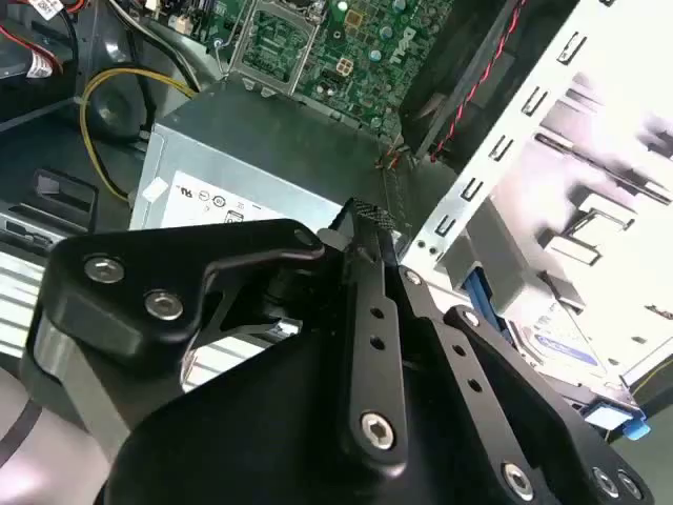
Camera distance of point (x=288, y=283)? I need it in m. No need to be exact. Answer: around 0.11 m
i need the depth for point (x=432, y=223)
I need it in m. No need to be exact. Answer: around 0.20 m
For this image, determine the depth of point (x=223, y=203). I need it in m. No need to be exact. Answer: around 0.22 m
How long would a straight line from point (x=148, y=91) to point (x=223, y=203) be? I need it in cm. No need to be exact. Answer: around 18 cm
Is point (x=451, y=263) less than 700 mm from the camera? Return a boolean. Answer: true
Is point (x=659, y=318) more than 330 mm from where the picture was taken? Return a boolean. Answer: true
